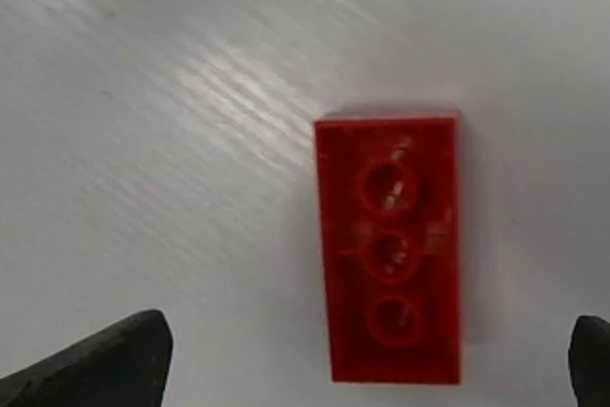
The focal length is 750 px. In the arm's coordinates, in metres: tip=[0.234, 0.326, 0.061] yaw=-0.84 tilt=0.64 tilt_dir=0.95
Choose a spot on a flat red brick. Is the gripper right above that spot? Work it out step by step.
Flat red brick: at (390, 250)
Going straight down, the gripper lands at: (388, 290)
Gap right in the image ≈ -0.001 m
Gap up in the image ≈ 0.010 m
Image right, in the arm's axes = (cos(yaw), sin(yaw)) = (cos(-0.84), sin(-0.84)) = (0.667, -0.745)
Image up, in the arm's axes = (-sin(yaw), cos(yaw)) = (0.745, 0.667)
Move = gap right * image right + gap up * image up = -0.001 * (0.667, -0.745) + 0.010 * (0.745, 0.667) = (0.007, 0.007) m
Goal = tip + move = (0.234, 0.326) + (0.007, 0.007) = (0.241, 0.333) m
Length of the move = sqrt(0.007^2 + 0.007^2) = 0.010 m
Lined up (within 0.02 m)? 0.010 < 0.02, so yes
